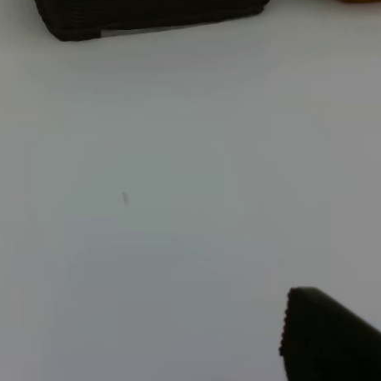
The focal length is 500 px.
In this image, how far are the gripper's fingertips from the dark basket seen at (143, 9), in meters? -> 0.435 m
